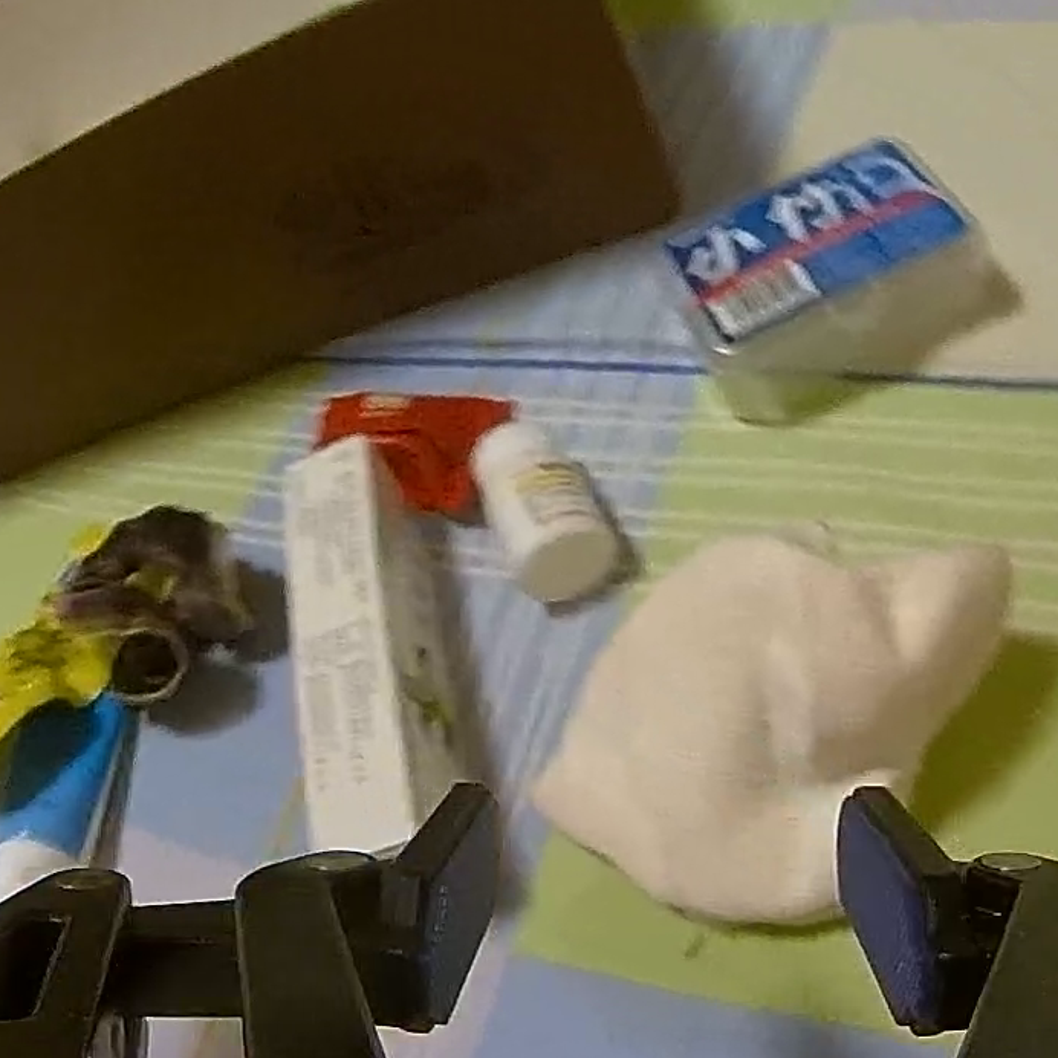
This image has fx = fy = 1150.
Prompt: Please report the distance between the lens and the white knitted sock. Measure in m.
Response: Around 0.224 meters.

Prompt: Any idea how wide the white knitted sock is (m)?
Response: Something like 0.069 meters.

